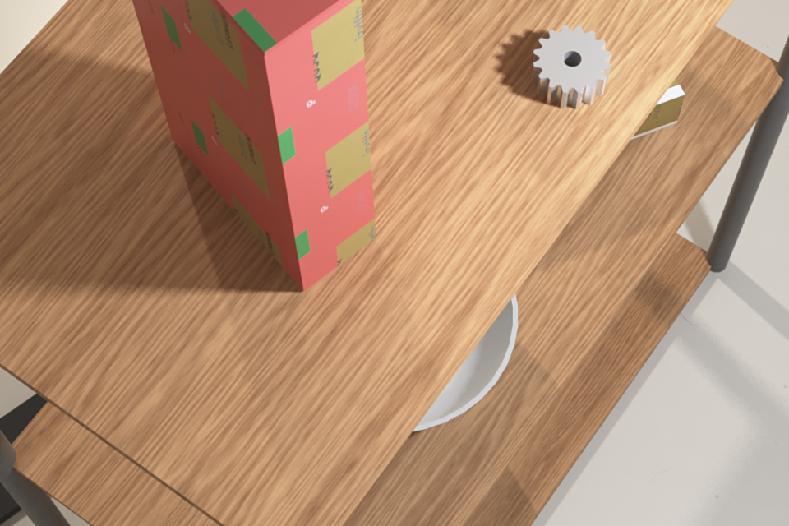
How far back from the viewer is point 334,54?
56.8 centimetres

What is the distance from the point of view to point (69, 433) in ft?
3.30

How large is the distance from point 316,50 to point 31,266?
0.718 ft

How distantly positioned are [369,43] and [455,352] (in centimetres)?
15.2

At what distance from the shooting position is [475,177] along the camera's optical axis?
0.73m

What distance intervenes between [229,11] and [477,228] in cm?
21.1

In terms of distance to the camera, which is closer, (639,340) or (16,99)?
(16,99)

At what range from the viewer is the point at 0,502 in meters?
1.30

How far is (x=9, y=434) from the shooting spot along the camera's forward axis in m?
1.32

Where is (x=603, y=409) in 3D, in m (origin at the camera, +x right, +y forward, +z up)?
(0.162, 1.322, -0.114)

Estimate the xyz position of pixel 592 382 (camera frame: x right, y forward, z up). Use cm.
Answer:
(15.5, 133.2, -9.3)

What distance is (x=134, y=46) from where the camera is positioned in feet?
2.50

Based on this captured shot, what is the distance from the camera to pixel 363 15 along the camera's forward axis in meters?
0.77

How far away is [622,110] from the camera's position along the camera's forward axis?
74.6 centimetres

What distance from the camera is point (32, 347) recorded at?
706 mm

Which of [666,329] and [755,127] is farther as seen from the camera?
[666,329]

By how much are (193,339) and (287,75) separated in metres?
0.18

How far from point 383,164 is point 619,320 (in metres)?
0.65

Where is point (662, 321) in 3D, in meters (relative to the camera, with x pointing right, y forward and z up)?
(0.213, 1.351, -0.047)

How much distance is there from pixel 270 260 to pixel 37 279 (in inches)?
3.88

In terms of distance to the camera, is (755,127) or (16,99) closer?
(16,99)

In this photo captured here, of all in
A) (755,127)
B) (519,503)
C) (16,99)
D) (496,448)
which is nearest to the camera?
(16,99)

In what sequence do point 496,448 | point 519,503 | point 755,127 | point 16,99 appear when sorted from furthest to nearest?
point 519,503, point 755,127, point 496,448, point 16,99
